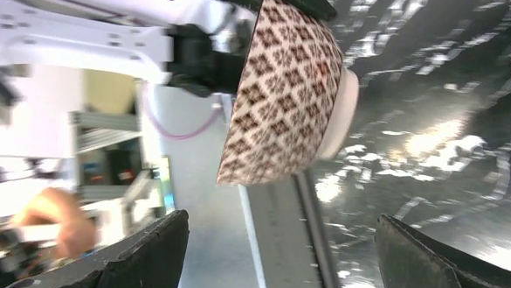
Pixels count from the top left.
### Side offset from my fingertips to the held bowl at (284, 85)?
right: 0.1 inches

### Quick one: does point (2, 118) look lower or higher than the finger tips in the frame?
higher

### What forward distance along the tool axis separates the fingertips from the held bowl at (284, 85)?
1.9 inches

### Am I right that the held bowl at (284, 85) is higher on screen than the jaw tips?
yes

